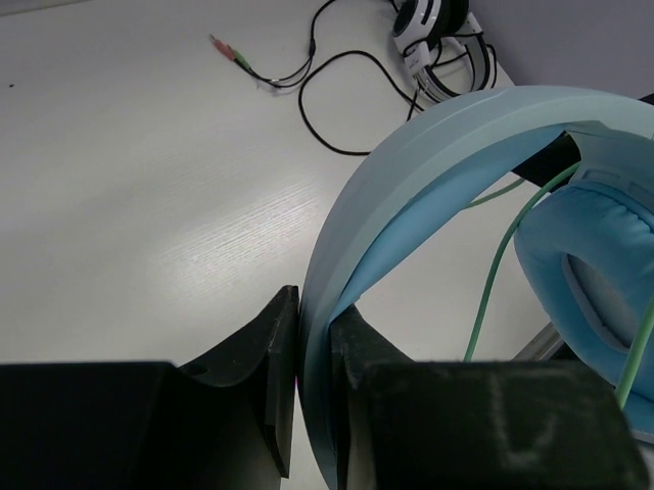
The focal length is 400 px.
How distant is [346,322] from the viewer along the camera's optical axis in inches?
4.22

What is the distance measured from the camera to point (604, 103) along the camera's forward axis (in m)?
0.107

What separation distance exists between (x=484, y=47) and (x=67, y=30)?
60.0 cm

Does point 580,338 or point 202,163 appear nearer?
point 580,338

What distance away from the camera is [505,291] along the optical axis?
57.0 centimetres

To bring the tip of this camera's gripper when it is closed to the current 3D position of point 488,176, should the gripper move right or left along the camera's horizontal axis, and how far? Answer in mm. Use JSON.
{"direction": "right", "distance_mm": 51}

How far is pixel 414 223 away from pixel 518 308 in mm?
527

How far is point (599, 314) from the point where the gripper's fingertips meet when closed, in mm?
138

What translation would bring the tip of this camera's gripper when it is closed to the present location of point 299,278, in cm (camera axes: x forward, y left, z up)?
(33.0, 3.0, -1.7)

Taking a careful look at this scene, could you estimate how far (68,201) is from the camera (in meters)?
0.425

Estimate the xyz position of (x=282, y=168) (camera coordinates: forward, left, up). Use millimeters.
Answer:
(518, 61, 106)

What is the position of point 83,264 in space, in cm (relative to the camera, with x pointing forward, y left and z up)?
(41.1, 25.5, -1.5)

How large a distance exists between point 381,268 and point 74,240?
41.4 cm

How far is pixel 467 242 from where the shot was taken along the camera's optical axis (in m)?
0.575

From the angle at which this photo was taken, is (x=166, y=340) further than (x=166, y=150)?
No

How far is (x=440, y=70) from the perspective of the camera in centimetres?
66.9

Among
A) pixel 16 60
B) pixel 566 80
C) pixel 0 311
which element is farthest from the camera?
pixel 566 80

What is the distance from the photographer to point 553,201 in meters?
0.172

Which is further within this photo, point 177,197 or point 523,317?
point 523,317

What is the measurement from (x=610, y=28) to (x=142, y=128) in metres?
0.680

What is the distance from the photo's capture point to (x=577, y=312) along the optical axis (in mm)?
193

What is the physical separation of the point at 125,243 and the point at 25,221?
0.098 meters

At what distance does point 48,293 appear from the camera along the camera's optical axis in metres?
0.393

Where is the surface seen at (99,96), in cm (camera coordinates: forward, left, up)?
(47.3, 27.5, 18.4)

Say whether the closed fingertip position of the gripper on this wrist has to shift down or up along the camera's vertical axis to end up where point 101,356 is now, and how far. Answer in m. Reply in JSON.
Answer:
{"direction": "down", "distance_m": 0.088}

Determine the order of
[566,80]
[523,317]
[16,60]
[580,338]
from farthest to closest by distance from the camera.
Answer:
[566,80], [523,317], [16,60], [580,338]

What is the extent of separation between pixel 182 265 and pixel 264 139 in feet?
0.649
